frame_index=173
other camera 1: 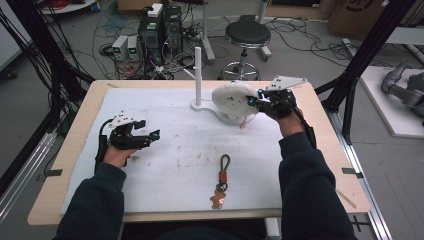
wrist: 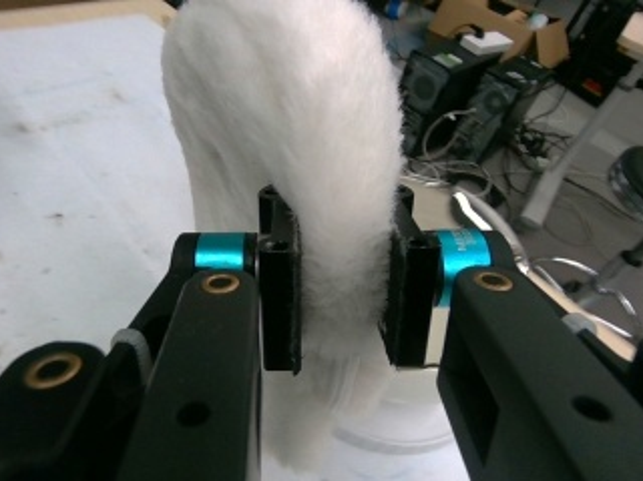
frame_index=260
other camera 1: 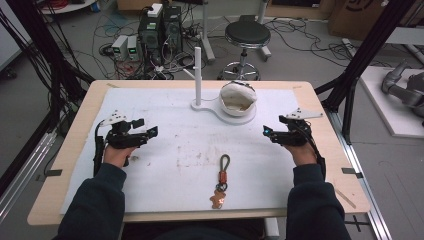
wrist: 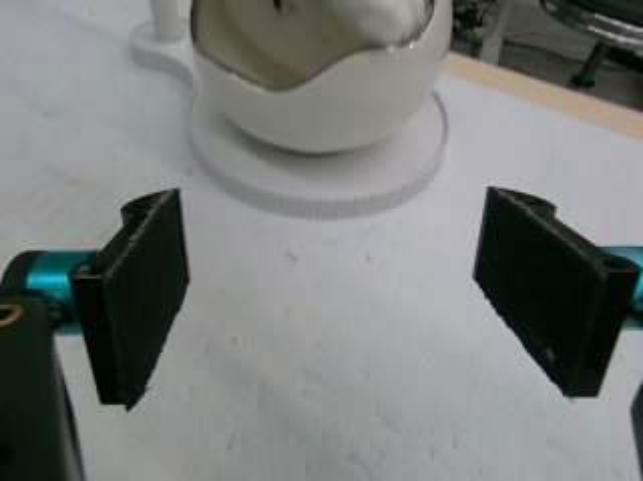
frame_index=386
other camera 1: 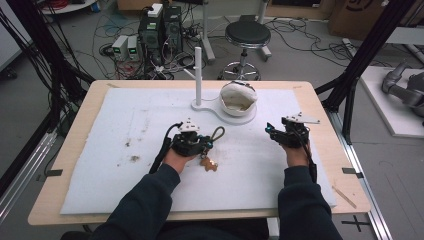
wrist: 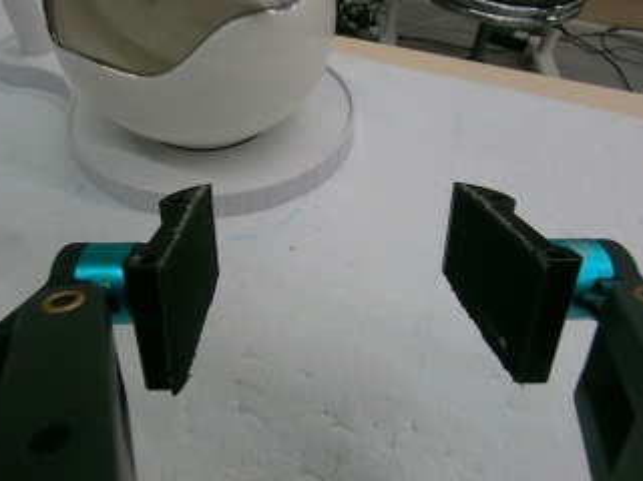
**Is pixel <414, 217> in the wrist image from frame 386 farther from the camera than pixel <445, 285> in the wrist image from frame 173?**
Yep

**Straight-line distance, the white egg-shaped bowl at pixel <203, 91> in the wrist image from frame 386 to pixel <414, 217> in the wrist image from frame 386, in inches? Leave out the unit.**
4.7

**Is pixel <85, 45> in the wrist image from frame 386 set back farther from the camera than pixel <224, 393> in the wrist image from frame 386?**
Yep

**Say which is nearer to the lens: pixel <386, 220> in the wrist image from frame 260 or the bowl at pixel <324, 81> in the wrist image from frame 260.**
bowl at pixel <324, 81> in the wrist image from frame 260

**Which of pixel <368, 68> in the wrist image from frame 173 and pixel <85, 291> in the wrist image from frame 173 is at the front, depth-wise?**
pixel <368, 68> in the wrist image from frame 173

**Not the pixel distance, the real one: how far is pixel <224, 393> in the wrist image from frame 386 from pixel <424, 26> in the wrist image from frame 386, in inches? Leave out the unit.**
82.2

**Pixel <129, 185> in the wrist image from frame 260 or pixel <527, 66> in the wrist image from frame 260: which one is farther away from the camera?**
pixel <527, 66> in the wrist image from frame 260

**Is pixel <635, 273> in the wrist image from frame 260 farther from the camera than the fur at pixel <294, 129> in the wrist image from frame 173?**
Nope

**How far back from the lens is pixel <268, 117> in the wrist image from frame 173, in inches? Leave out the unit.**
4.1

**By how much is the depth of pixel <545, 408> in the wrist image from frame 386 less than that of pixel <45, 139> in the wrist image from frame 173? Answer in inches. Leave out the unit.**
8.3

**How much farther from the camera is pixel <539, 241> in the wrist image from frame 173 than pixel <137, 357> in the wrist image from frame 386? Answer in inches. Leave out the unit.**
52.4

